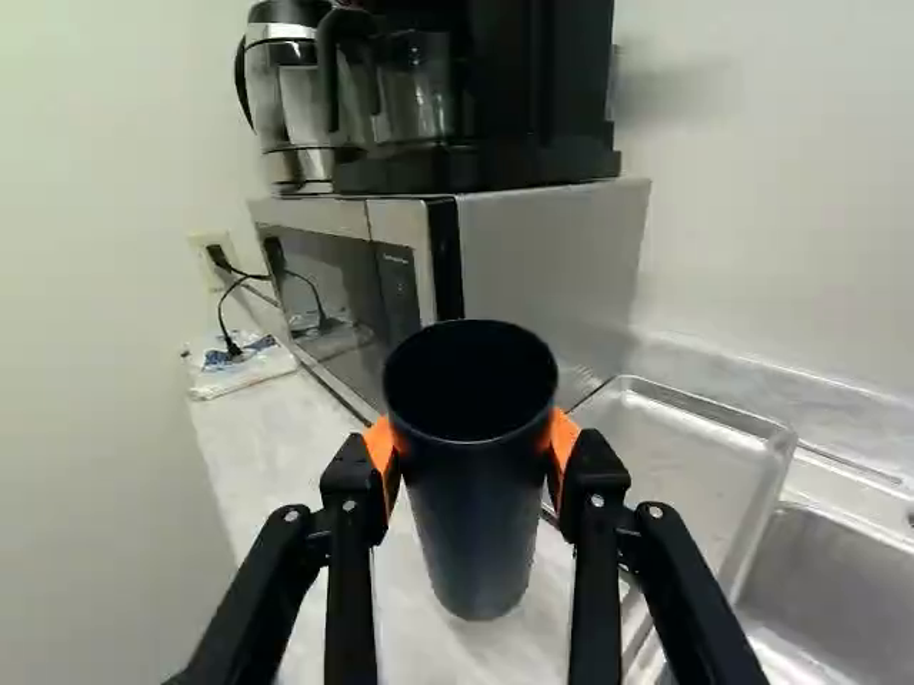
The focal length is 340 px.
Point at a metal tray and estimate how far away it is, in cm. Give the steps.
Pixel: (706, 457)
Opposite edges: (612, 380), (766, 519)
Size in pixels = sqrt((766 - 612)**2 + (519 - 380)**2) = 207 px
Physical size ~ 26.1 cm
Distance from the camera = focal length * physical size / size in pixels = 340 * 26.1 / 207 = 42.9 cm
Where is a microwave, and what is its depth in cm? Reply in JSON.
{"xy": [366, 270], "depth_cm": 33.2}
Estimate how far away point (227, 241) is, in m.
0.63
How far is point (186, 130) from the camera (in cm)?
54.9
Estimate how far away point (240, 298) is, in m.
0.68
